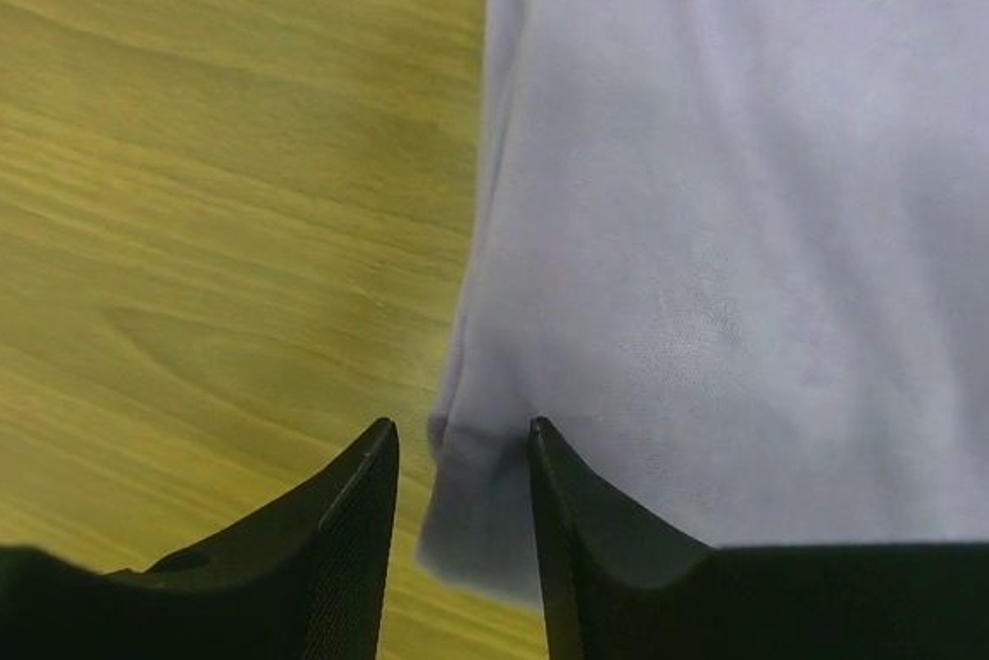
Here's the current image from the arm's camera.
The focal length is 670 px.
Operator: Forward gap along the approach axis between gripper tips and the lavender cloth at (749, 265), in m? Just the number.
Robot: 0.031
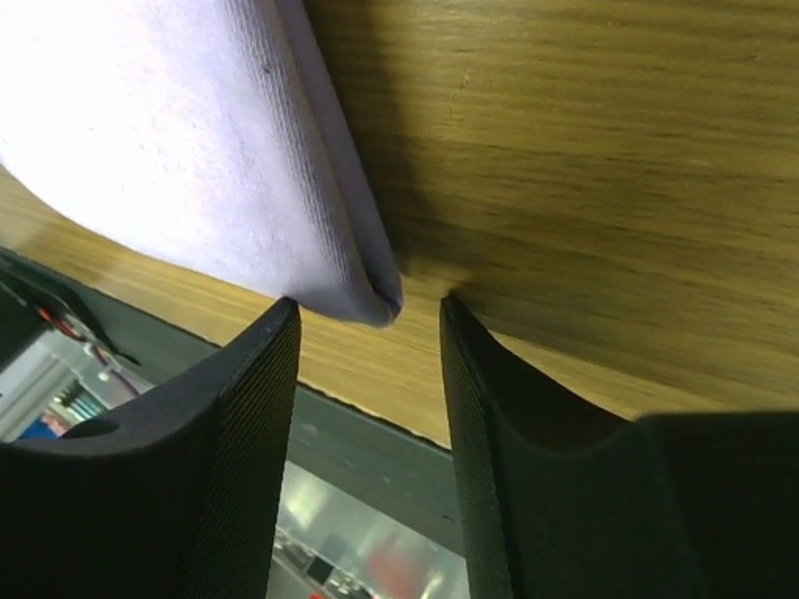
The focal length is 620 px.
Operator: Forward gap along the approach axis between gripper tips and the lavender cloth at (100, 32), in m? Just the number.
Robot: 0.024
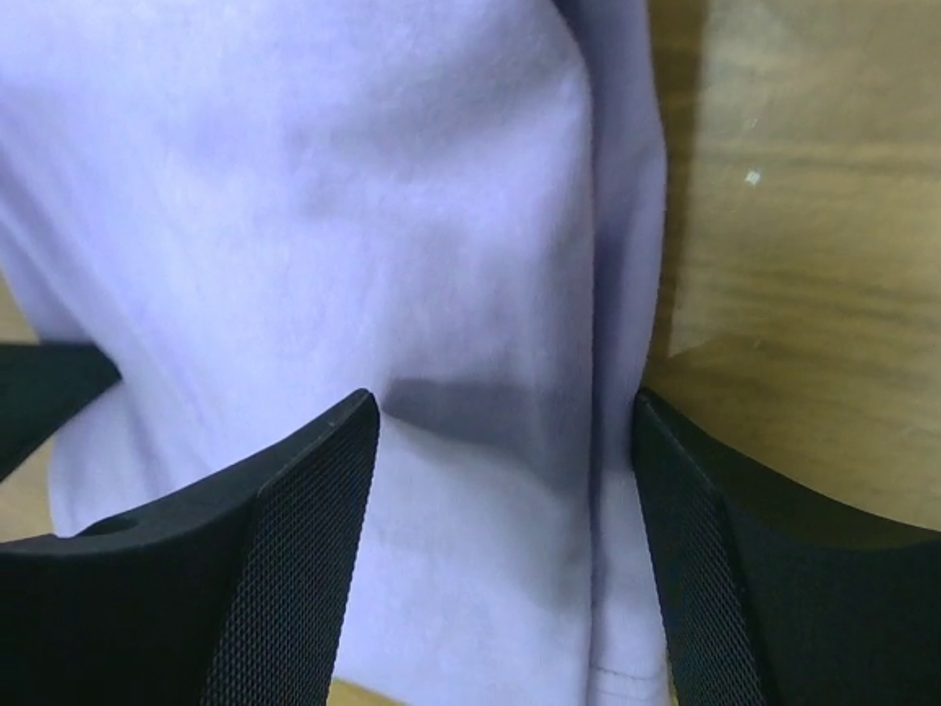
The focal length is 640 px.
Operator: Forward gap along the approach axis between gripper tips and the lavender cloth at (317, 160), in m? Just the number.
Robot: 0.044
